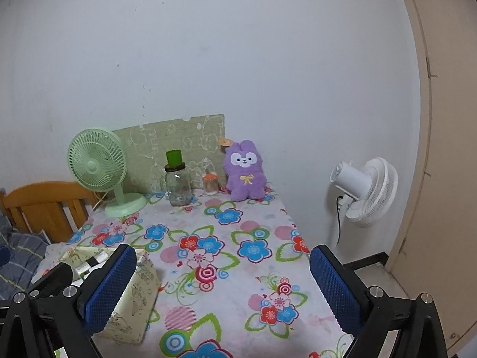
If I exchange the positions of the white fan at (x=370, y=187) and the green desk fan at (x=96, y=155), which way does the white fan at (x=370, y=187) travel in this photo, right or left?
=> left
Tallying items from right to left across the image, does the purple plush toy get tallied before the green desk fan at (x=96, y=155)?
=> yes
Quick one: tapping the purple plush toy to move it nearer the white fan at (x=370, y=187). right or left side, as seen in the image?
=> left
